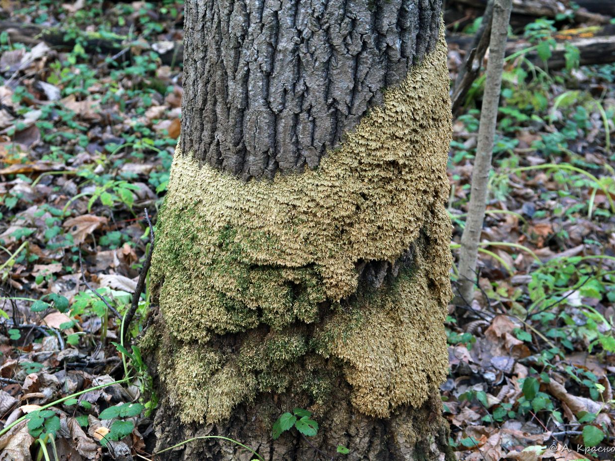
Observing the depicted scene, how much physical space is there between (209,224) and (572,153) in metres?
4.28

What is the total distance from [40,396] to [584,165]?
15.4 feet

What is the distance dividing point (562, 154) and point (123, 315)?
14.2ft

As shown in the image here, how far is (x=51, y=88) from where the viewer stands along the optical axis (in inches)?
186

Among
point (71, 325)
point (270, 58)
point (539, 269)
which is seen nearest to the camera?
point (270, 58)

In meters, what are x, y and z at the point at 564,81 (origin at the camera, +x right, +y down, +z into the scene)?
(3.03, -1.76, 6.07)

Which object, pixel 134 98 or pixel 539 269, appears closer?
pixel 539 269

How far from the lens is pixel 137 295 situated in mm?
2122

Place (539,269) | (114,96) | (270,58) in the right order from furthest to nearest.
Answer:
(114,96) → (539,269) → (270,58)

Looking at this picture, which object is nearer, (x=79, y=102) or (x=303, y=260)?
(x=303, y=260)

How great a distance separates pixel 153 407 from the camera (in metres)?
2.01

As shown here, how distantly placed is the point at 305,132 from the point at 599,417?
197 centimetres

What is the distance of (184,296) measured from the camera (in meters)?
1.88

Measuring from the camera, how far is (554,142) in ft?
15.9

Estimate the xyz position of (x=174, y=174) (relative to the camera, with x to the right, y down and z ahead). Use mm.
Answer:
(-527, -221, 2032)

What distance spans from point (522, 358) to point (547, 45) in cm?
367

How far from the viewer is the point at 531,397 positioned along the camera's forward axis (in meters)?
2.40

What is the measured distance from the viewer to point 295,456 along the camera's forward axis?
6.00 ft

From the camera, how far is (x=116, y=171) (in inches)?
149

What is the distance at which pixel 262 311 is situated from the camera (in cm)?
180

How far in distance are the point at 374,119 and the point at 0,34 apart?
5143 mm

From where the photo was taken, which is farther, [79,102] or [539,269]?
[79,102]

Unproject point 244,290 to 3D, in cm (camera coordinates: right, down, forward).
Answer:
(-22, 21, 179)
